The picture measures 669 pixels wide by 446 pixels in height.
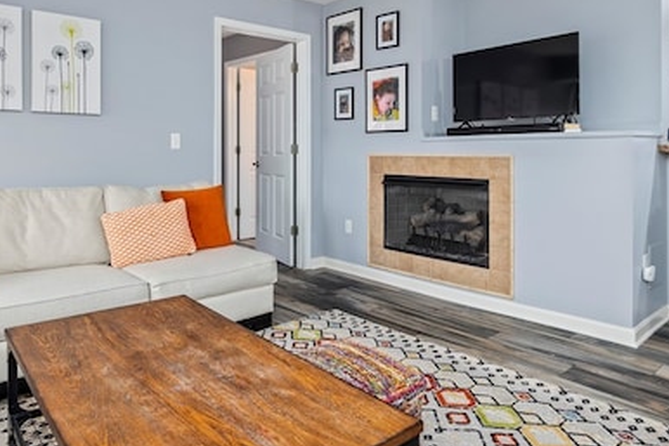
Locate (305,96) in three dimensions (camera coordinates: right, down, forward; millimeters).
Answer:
(-272, -1174, 4549)

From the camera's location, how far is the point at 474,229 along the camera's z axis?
12.7ft

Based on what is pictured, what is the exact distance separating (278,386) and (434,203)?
2.88m

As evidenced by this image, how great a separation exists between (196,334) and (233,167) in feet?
14.0

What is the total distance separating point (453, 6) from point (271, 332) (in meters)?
3.01

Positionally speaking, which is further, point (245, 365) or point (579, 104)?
point (579, 104)

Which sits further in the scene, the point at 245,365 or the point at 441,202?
the point at 441,202

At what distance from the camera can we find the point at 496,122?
160 inches

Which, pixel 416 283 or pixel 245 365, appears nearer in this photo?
pixel 245 365

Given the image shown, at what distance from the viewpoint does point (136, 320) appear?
6.21 ft

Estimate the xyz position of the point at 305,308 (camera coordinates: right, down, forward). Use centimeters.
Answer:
(-22, 58, 365)

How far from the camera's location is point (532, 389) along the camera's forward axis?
2.53 metres

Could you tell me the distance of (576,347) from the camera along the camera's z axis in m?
3.10

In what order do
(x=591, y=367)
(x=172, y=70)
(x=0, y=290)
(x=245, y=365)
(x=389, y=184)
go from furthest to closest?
(x=389, y=184) → (x=172, y=70) → (x=591, y=367) → (x=0, y=290) → (x=245, y=365)

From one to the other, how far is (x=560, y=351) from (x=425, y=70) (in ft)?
7.17

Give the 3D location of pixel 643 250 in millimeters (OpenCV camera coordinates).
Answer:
(1840, 144, 3250)

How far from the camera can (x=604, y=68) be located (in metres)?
3.55

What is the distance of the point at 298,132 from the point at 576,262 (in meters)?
2.48

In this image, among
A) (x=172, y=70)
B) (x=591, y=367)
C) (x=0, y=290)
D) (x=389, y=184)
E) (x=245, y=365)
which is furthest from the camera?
(x=389, y=184)

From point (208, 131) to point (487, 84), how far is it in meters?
2.15

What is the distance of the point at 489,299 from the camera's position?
3746 mm

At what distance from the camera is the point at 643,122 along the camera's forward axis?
11.2ft

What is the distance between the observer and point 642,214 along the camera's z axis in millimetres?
3195
